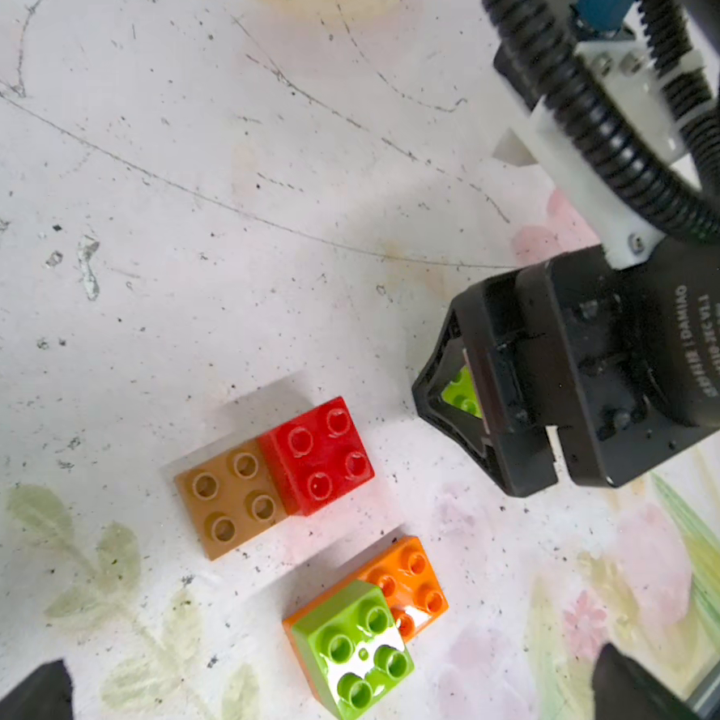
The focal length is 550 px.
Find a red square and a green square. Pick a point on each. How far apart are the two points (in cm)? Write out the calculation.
Red square: pixel (312, 449), depth ≈ 19.8 cm
Green square: pixel (350, 645), depth ≈ 18.5 cm
Gap in the image plane ≈ 6.3 cm
Depth gap = 19.8 − 18.5 = 1.3 cm
Total distance = √(gap in the image plane² + depth gap²) = √(6.3² + 1.3²) = 6.4 cm
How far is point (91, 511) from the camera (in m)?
0.191
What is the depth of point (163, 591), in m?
0.196
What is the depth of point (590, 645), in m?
0.266
